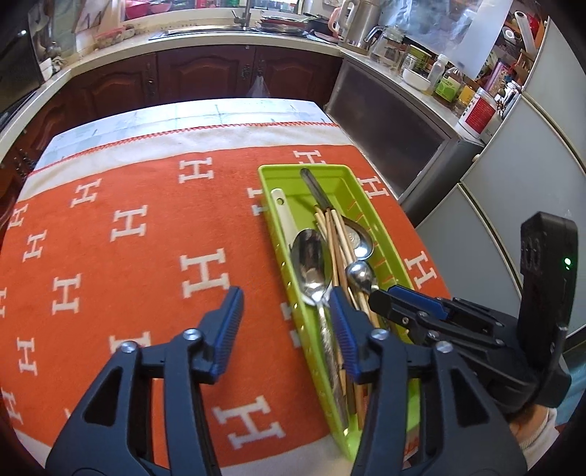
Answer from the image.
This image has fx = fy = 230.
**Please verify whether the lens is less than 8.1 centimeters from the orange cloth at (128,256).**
no

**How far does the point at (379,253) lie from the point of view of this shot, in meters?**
0.231 meters

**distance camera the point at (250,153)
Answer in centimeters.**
32.0 centimeters

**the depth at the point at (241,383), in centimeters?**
15.7 centimeters

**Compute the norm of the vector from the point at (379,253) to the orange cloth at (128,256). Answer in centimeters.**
27.0 centimeters

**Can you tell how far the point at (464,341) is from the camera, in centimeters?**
8.5 centimeters

